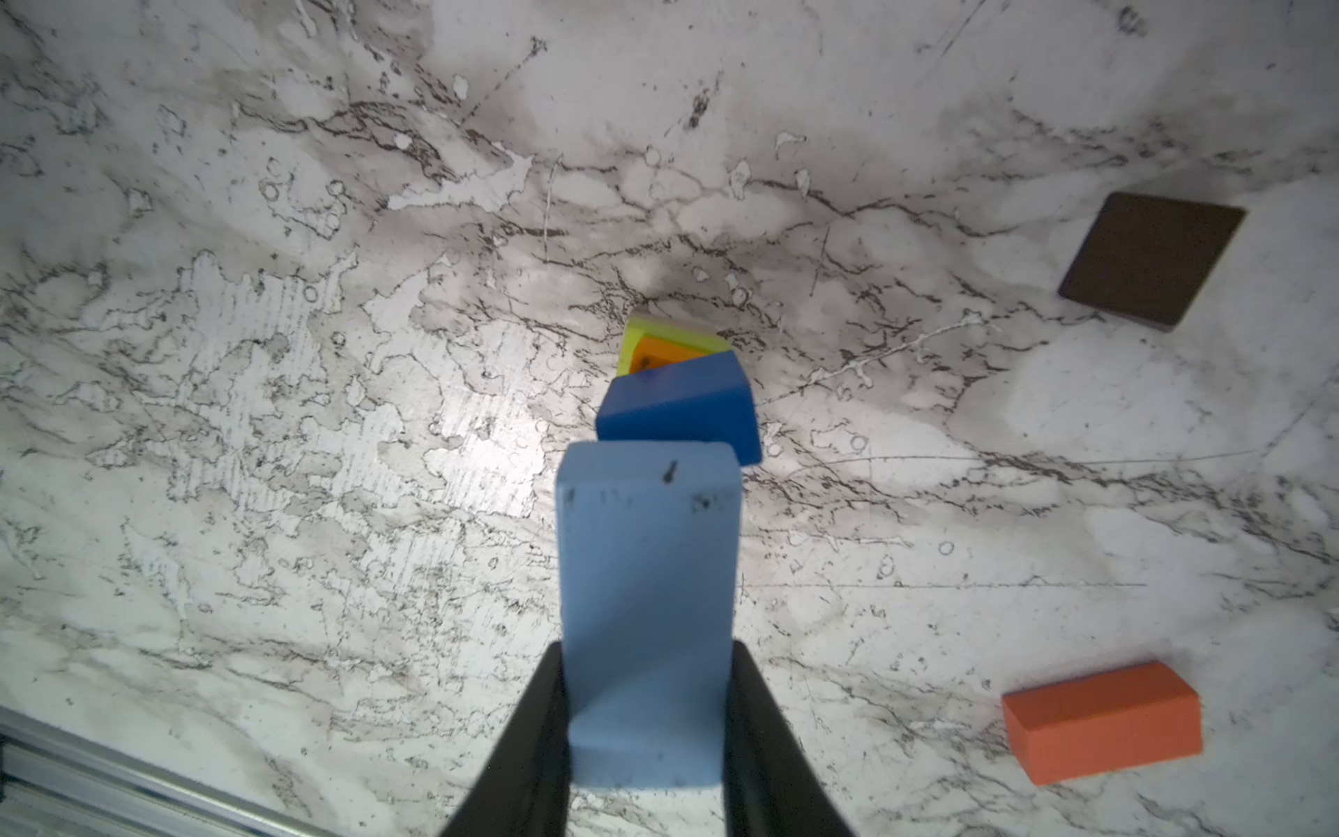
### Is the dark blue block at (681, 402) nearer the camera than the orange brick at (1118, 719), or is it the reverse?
the dark blue block

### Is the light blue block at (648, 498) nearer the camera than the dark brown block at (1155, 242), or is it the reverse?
the light blue block

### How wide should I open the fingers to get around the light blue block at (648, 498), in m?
0.028 metres

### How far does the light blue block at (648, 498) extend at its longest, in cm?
5.9 centimetres

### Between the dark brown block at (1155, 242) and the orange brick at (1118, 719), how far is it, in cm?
16.3 centimetres

